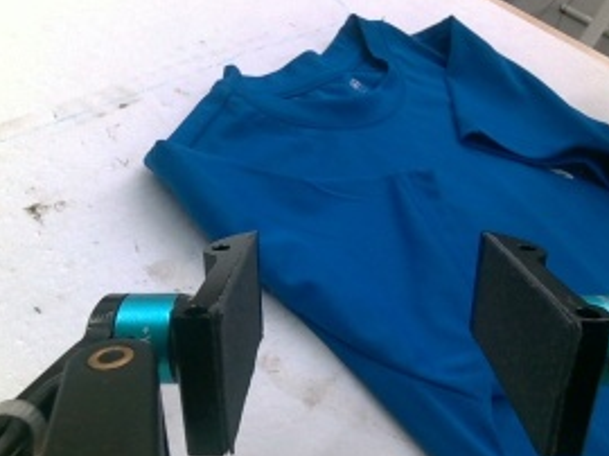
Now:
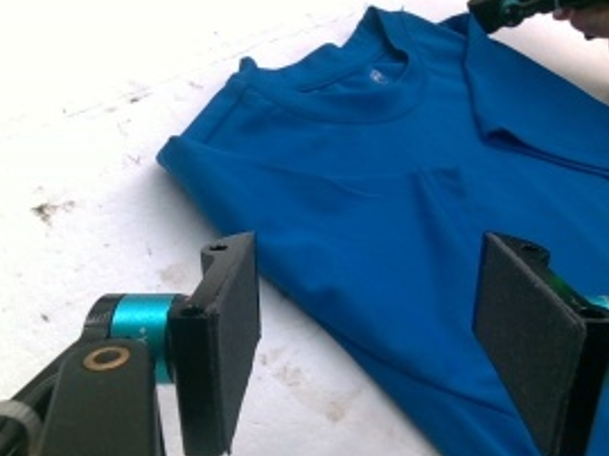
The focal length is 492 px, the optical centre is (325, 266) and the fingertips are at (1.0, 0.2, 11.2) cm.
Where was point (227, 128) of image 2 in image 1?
[212, 133]
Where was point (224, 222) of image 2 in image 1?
[209, 222]
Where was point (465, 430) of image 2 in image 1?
[433, 412]
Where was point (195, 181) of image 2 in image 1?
[181, 183]
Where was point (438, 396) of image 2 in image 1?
[408, 382]
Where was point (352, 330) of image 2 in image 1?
[328, 321]
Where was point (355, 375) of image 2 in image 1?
[331, 363]
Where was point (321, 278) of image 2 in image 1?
[301, 274]
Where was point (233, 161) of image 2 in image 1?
[218, 164]
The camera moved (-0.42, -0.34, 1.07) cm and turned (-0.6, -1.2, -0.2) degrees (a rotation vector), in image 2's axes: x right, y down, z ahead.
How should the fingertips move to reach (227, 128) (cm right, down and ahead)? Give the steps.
Same point in image 1: (212, 133)
Lens distortion: small
Without the rotation = (212, 133) rotated by (0.6, 1.2, 0.2) degrees = (223, 128)
Parallax in x = 223 - 227 = -4 px, too small to triangulate
Estimated depth ~ 21.5 cm
Right of the camera = (x - centre x) * depth / focal length = (227 - 325) * 21.5 / 492 = -4.3 cm
Down from the camera = (y - centre y) * depth / focal length = (128 - 266) * 21.5 / 492 = -6.0 cm
From the fingertips = (right, down, depth) - fingertips = (-4.3, -6.0, 21.5) - (1.0, 0.2, 11.2) = (-5.3, -6.2, 10.3) cm
Is that point where the fingertips would close? no
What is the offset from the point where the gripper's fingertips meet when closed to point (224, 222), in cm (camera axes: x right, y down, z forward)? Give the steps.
Same point in image 1: (209, 222)
Lens distortion: small
Without the rotation = (209, 222) rotated by (0.6, 1.2, 0.2) degrees = (220, 217)
Parallax in y = 217 - 222 = -5 px, too small to triangulate
Estimated depth ~ 17.6 cm
Right of the camera = (x - centre x) * depth / focal length = (224 - 325) * 17.6 / 492 = -3.6 cm
Down from the camera = (y - centre y) * depth / focal length = (222 - 266) * 17.6 / 492 = -1.6 cm
From the fingertips = (right, down, depth) - fingertips = (-3.6, -1.6, 17.6) - (1.0, 0.2, 11.2) = (-4.6, -1.8, 6.4) cm
Is that point where the fingertips would close? no
